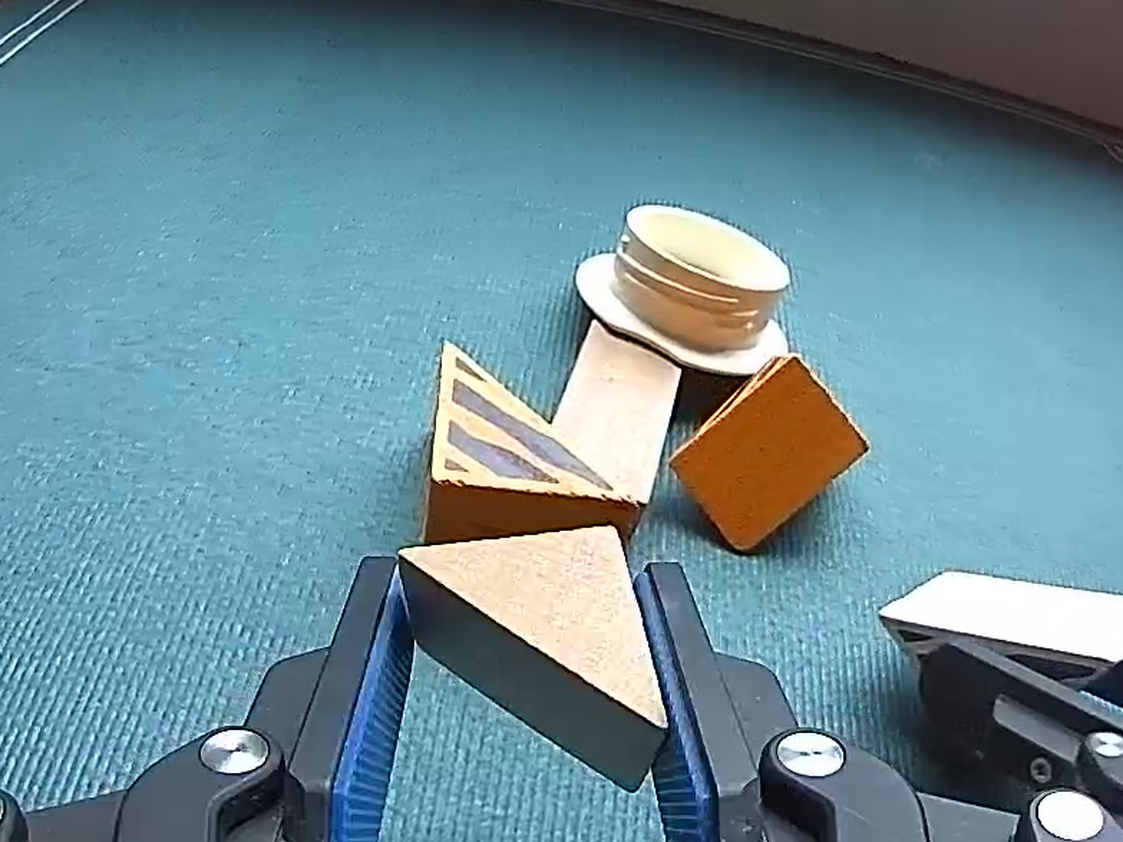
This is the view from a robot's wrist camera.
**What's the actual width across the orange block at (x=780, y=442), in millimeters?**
41 mm

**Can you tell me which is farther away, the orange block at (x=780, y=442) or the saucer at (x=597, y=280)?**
the saucer

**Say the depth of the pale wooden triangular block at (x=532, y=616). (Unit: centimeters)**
10.0 cm

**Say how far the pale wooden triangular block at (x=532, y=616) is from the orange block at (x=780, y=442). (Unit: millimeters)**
118 mm

